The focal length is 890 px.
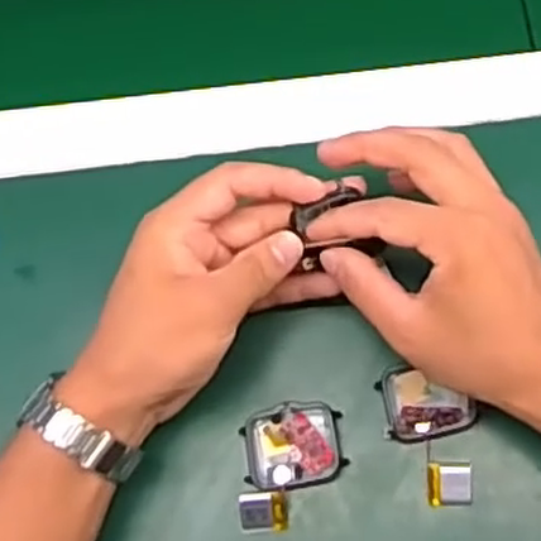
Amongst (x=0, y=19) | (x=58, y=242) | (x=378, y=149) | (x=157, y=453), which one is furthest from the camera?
(x=0, y=19)

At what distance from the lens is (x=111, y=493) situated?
420 mm

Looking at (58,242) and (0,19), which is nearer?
(58,242)

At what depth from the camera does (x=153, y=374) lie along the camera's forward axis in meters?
0.399

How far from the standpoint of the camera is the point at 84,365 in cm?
40.9

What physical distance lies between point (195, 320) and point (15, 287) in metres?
0.135

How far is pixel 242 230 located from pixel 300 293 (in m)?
0.045

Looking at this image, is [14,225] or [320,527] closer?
[320,527]

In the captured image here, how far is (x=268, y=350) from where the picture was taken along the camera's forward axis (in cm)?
45.7

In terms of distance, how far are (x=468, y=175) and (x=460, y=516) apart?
0.162m

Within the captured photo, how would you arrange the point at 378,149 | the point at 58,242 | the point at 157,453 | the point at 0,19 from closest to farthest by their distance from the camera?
the point at 378,149, the point at 157,453, the point at 58,242, the point at 0,19

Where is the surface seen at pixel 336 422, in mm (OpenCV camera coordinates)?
(33, 74, 441)

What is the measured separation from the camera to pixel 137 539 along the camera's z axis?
433 mm

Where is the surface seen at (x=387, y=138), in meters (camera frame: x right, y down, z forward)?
(0.053, -0.060, 0.398)

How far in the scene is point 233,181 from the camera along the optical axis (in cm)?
40.0

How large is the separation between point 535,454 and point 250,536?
140mm

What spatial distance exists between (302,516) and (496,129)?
224 millimetres

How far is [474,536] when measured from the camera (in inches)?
16.53

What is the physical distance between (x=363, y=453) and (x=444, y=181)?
142 mm

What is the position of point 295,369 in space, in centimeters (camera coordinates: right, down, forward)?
(1.3, 4.9, 45.3)

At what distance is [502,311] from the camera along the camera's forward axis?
1.201 feet

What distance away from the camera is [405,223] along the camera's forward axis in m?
0.379
